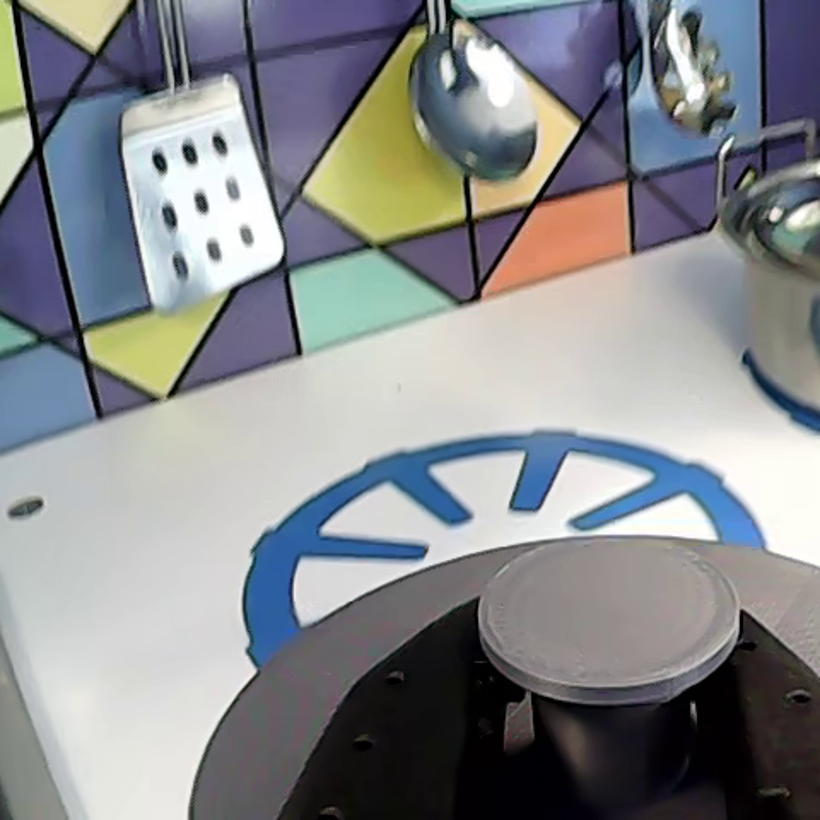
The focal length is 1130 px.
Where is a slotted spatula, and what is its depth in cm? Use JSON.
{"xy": [199, 180], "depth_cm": 27.8}
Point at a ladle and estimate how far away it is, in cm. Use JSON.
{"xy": [472, 101], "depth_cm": 31.1}
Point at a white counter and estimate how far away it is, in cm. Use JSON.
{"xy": [176, 511], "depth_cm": 24.8}
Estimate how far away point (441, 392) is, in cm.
29.6
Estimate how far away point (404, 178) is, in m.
0.328
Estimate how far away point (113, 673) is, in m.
0.195
